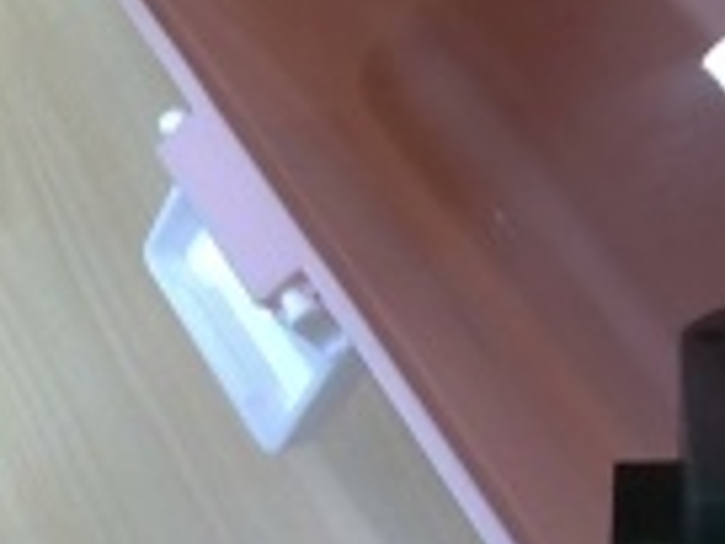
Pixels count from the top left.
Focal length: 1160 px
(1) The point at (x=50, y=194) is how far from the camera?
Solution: It's about 14.4 inches away.
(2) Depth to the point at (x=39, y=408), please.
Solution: That's 13.6 inches.
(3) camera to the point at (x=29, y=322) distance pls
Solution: 14.0 inches, roughly.
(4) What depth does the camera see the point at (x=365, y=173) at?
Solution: Depth: 11.9 inches.
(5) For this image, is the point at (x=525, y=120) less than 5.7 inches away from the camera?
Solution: No.
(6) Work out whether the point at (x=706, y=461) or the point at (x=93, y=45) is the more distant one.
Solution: The point at (x=93, y=45) is further.
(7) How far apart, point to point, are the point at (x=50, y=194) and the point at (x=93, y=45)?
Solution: Roughly 1.8 inches in a straight line.
